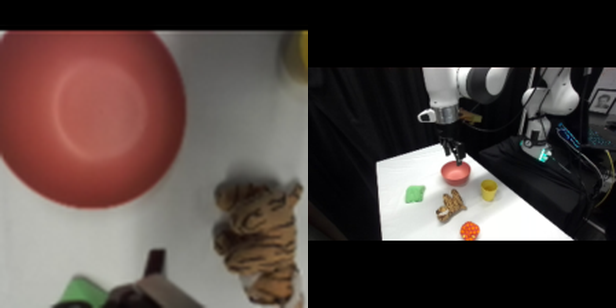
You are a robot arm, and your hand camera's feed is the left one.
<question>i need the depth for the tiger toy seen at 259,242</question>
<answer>around 0.294 m</answer>
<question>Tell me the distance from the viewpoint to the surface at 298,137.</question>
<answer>around 0.342 m</answer>
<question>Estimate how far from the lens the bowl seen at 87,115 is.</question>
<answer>around 0.358 m</answer>
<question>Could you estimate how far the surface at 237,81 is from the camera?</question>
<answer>around 0.345 m</answer>
